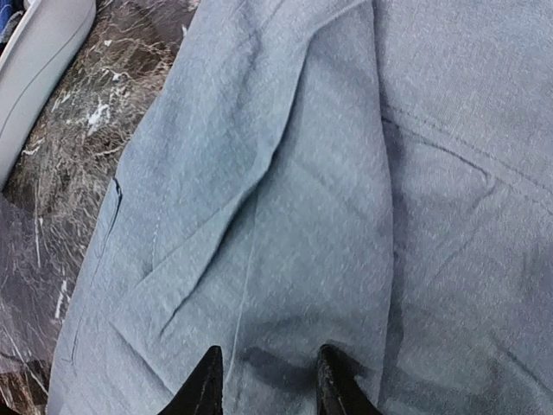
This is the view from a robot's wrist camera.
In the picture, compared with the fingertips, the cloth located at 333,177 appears higher.
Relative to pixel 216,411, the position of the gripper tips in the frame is higher.
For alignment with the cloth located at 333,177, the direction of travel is right.
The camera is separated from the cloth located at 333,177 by 10.2 cm.
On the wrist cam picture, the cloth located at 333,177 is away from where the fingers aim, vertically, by 5.3 cm up.
